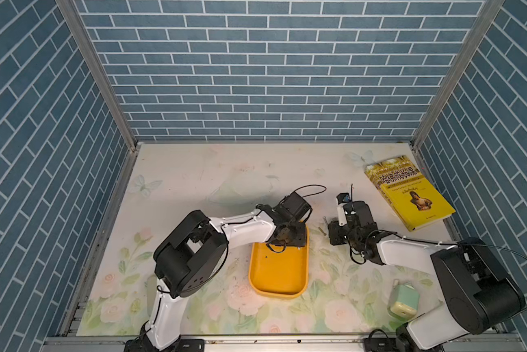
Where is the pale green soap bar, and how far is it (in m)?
(405, 304), 0.765 m
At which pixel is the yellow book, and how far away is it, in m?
(418, 204), 1.011 m
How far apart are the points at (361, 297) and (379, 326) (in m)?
0.081
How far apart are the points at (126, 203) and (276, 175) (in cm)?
54.3
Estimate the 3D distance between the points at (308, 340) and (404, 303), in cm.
26.7
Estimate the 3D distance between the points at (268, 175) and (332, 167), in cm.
24.9
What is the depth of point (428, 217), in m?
0.979
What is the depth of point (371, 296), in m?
0.853
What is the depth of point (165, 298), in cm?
54.8
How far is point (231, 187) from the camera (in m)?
1.092
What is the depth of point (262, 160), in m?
1.177
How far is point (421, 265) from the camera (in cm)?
56.4
